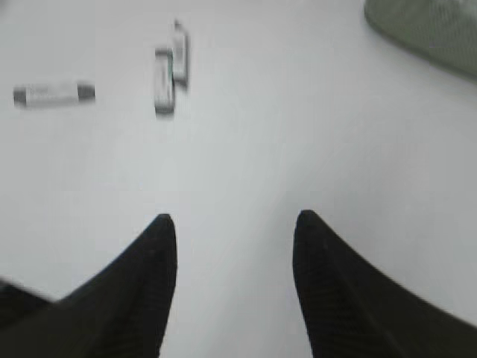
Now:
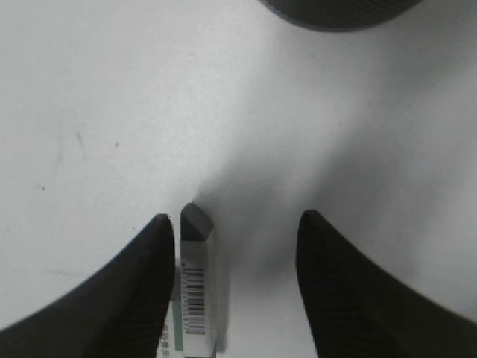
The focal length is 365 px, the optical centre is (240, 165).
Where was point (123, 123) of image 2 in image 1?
out of view
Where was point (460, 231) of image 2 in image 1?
[280, 17]
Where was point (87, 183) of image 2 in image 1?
out of view
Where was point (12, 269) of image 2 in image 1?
[86, 38]
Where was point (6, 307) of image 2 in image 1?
[79, 57]
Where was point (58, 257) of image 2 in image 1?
[110, 31]
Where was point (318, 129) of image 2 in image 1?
out of view
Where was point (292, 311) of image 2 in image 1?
[215, 54]
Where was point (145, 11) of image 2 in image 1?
out of view
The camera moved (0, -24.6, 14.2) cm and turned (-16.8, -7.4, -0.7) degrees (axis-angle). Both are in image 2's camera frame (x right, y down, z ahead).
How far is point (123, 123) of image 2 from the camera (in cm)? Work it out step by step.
In image 1: out of view, so can't triangulate
Estimated depth ~ 13.2 cm
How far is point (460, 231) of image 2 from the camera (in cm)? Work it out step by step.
In image 1: (280, 17)
Lens distortion: small
With the camera's turn undone = (280, 17) rotated by (16.8, 7.4, 0.7) degrees = (345, -135)
Parallax in y = -135 - 231 = -366 px
Pixels from centre = -135 - 165 = -300 px
Depth = (focal length * move down - pixels from centre * move ahead) / parallax = (365 * (-24.6) - (-300) * 14.2) / (-366) = (-8979 - (-4260)) / (-366) = -4719 / (-366) = 12.9 cm
